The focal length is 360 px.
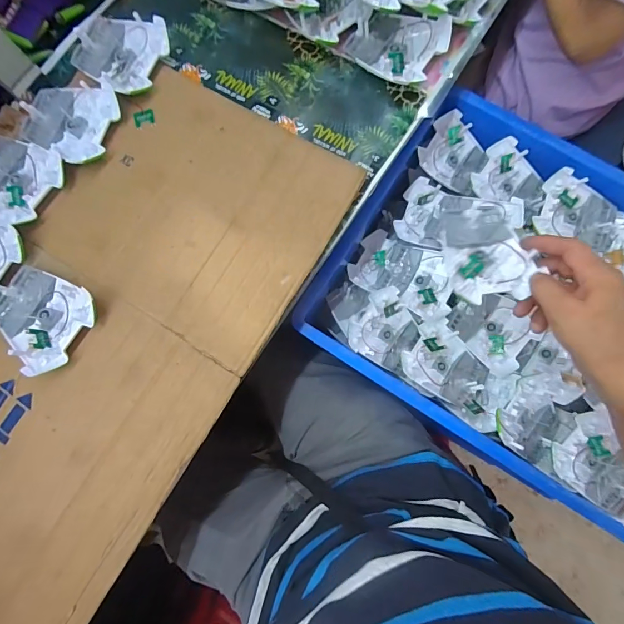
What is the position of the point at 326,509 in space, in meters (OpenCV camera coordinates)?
(0.017, 0.227, 0.421)

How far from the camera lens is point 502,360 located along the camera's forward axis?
485 mm

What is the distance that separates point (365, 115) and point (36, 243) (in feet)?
1.343

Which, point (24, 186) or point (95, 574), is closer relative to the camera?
point (95, 574)

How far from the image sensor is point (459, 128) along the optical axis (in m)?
0.520

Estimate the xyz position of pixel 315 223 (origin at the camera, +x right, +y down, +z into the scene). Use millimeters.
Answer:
(4, -99, 404)

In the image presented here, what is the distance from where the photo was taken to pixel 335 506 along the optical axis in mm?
419

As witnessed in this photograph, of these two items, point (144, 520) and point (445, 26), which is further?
point (445, 26)

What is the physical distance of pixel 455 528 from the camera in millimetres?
357

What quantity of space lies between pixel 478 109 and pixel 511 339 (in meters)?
0.319

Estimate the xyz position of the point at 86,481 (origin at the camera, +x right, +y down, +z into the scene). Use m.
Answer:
(-0.234, 0.176, 0.382)

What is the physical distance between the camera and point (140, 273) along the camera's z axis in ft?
1.356

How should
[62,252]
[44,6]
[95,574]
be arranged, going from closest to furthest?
1. [95,574]
2. [62,252]
3. [44,6]

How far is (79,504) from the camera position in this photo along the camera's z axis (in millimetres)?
377

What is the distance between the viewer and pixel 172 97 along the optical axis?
0.446 metres

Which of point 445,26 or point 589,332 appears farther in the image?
point 445,26

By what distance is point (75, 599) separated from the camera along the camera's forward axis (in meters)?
0.362

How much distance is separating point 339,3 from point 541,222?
38.2 centimetres

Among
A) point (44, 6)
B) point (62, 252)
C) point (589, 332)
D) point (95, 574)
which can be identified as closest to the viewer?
point (589, 332)

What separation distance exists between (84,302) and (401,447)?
1.394 feet

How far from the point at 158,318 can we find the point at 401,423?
342 mm

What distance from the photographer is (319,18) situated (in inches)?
17.50

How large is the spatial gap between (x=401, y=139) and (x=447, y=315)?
0.769 feet
